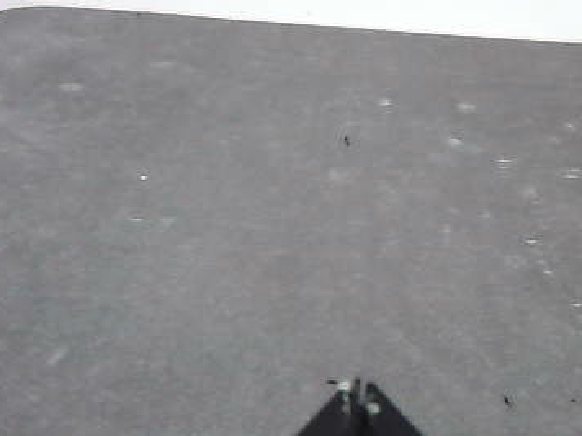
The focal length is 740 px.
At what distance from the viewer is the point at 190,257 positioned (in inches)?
14.92

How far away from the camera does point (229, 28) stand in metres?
0.731

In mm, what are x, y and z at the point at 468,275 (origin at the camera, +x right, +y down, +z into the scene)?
(90, 29, 369)

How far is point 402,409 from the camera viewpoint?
0.285 metres

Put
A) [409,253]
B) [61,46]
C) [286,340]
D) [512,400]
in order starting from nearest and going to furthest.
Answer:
[512,400]
[286,340]
[409,253]
[61,46]

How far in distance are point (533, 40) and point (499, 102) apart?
178 millimetres

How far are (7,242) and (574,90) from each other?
454 mm

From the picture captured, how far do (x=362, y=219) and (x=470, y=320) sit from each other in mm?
102

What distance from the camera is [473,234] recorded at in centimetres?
40.5

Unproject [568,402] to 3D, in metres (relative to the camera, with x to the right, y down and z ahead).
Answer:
(0.112, 0.075, 0.288)

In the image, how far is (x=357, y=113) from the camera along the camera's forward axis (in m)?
0.552

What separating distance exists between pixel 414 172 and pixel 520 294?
5.42 inches

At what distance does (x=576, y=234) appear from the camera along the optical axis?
0.408 meters

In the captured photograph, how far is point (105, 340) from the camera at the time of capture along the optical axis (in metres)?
0.322

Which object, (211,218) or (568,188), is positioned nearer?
(211,218)

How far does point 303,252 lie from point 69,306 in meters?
0.116

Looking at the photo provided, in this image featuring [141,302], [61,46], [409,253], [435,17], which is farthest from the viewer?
[435,17]

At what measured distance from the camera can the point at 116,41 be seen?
683mm

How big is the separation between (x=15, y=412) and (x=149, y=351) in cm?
5.5

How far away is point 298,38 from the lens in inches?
28.06

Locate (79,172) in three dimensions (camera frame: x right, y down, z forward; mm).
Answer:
(-125, -27, 458)

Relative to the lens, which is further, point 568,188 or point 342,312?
point 568,188

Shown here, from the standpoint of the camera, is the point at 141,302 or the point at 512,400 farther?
the point at 141,302
